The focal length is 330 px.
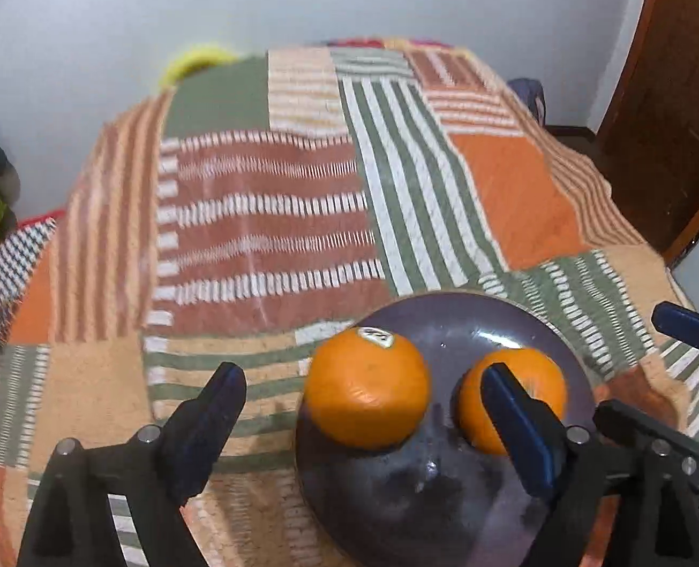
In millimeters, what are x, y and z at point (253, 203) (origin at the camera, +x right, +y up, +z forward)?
(-80, 66, 258)

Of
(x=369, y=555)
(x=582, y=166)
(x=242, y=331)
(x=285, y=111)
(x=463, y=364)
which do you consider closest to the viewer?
(x=369, y=555)

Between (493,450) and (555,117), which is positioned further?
(555,117)

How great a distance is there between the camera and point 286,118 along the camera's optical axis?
0.302m

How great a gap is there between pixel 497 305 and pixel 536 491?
16.3 centimetres

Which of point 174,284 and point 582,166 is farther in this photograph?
point 582,166

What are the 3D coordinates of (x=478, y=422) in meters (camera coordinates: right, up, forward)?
(0.068, -0.075, 0.155)

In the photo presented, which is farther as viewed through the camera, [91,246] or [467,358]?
[91,246]

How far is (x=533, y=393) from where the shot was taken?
0.475 feet

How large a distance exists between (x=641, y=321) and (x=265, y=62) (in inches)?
19.78

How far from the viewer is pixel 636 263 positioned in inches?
9.90

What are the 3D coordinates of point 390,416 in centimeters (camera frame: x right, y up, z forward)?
(1.9, -6.3, 14.5)

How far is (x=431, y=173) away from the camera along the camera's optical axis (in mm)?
298

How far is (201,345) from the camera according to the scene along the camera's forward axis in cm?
21.7

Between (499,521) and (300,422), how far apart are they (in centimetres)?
13.6

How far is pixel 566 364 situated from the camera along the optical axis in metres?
0.182

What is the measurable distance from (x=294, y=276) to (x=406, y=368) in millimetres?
130

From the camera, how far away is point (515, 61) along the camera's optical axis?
108.4 cm

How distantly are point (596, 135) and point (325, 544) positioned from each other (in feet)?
7.630

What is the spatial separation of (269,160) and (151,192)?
11.5cm

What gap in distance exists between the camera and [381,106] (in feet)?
1.103

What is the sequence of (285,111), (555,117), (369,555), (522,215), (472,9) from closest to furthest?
(369,555) → (522,215) → (285,111) → (472,9) → (555,117)

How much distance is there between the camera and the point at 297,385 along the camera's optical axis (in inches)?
8.10
